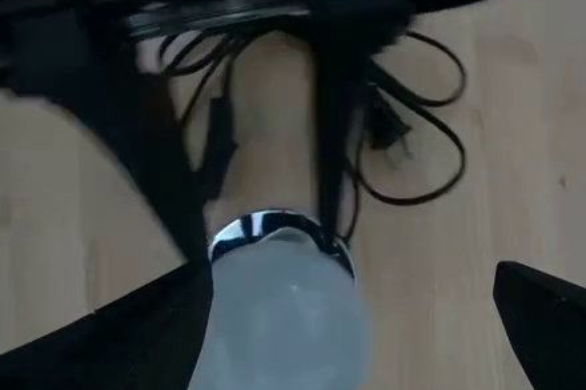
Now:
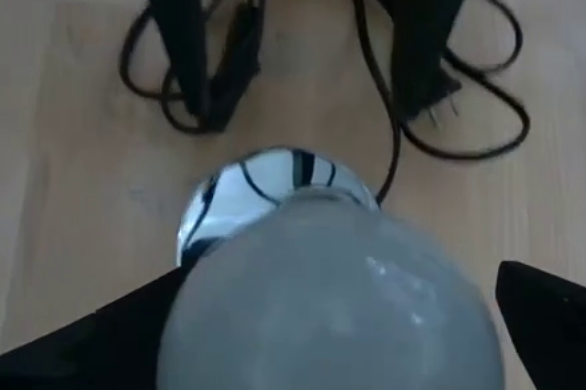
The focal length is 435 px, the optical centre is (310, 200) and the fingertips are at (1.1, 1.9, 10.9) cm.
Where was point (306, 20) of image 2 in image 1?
[275, 89]
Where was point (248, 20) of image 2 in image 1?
[222, 109]
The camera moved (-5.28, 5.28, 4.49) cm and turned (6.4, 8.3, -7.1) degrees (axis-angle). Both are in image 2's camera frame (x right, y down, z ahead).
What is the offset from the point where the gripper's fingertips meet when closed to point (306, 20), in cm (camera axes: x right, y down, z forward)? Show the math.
Same point in image 1: (275, 89)
Lens distortion: small
Corrected for the turn = (275, 89) rotated by (-6.4, -8.3, 7.1) degrees = (223, 130)
Parallax in y = 130 - 20 = 110 px
Pixels from centre = 130 - 200 = -70 px
Depth = (focal length * move down - pixels from centre * move ahead) / parallax = (435 * 5.28 - (-70) * 4.49) / 110 = (2296.8 - (-314.3)) / 110 = 2611.1 / 110 = 23.7 cm
Right of the camera = (x - centre x) * depth / focal length = (306 - 310) * 23.7 / 435 = -0.2 cm
Down from the camera = (y - centre y) * depth / focal length = (20 - 200) * 23.7 / 435 = -9.8 cm
From the fingertips = (right, down, depth) - fingertips = (-0.2, -9.8, 23.7) - (1.1, 1.9, 10.9) = (-1.3, -11.7, 12.8) cm
Between the fingers? no
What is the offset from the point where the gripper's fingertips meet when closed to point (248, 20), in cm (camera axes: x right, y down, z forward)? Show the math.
Same point in image 1: (222, 109)
Lens distortion: small
Corrected for the turn = (222, 109) rotated by (-6.4, -8.3, 7.1) degrees = (166, 142)
Parallax in y = 142 - 20 = 122 px
Pixels from centre = 142 - 200 = -58 px
Depth = (focal length * move down - pixels from centre * move ahead) / parallax = (435 * 5.28 - (-58) * 4.49) / 122 = (2296.8 - (-260.42)) / 122 = 2557.22 / 122 = 21.0 cm
Right of the camera = (x - centre x) * depth / focal length = (248 - 310) * 21.0 / 435 = -3.0 cm
Down from the camera = (y - centre y) * depth / focal length = (20 - 200) * 21.0 / 435 = -8.7 cm
From the fingertips = (right, down, depth) - fingertips = (-3.0, -8.7, 21.0) - (1.1, 1.9, 10.9) = (-4.1, -10.6, 10.1) cm
Between the fingers? no
